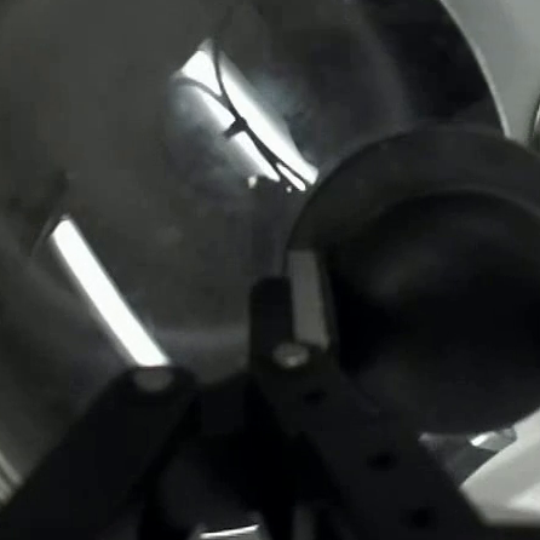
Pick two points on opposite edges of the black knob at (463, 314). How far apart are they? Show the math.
True size ≈ 5.6 cm
Edge pixels: (410, 131), (497, 429)
Size in pixels = √((497 − 410)² + (429 − 131)²) = 310 px
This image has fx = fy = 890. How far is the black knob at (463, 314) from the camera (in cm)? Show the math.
Depth = focal length × true size / size in pixels = 890 × 5.6 / 310 = 16.1 cm
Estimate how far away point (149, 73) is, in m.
0.218
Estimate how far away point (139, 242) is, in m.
0.225
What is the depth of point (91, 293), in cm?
22.7
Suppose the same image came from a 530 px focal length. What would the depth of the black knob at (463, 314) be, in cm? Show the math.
Depth = focal length × true size / size in pixels = 530 × 5.6 / 310 = 9.6 cm
